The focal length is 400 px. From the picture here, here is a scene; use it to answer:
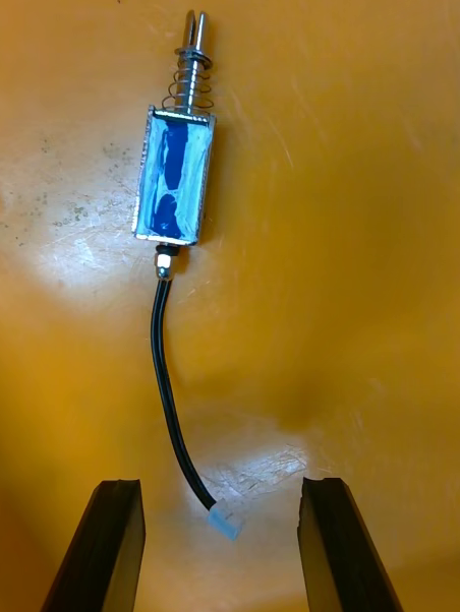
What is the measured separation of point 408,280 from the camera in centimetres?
10.9

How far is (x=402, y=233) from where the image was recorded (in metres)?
0.106

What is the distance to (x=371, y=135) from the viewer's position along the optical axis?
0.100m

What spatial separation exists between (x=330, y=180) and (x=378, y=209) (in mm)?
15

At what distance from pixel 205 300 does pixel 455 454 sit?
9.0cm

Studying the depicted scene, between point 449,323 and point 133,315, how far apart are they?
8.8cm

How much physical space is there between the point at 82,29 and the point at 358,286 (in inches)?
3.75

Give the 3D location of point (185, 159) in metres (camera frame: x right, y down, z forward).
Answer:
(-0.010, -0.033, 0.090)

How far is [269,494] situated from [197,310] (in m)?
0.065

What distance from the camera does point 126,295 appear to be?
0.368 ft

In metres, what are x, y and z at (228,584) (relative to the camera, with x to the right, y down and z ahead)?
(-0.001, 0.097, 0.138)

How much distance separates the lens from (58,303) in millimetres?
114

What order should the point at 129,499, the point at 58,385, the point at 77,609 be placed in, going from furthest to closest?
1. the point at 58,385
2. the point at 129,499
3. the point at 77,609

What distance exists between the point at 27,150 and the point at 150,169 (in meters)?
0.039

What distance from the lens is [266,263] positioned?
0.357ft

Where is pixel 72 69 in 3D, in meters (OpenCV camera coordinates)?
(-0.039, -0.059, 0.098)

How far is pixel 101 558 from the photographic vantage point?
76 millimetres

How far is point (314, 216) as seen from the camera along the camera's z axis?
0.105 meters

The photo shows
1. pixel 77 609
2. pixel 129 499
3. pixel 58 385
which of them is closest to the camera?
pixel 77 609

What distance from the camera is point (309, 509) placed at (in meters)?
0.091

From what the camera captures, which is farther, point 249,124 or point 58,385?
point 58,385

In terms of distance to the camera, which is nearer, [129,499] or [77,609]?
[77,609]

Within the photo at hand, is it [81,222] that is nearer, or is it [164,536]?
[81,222]
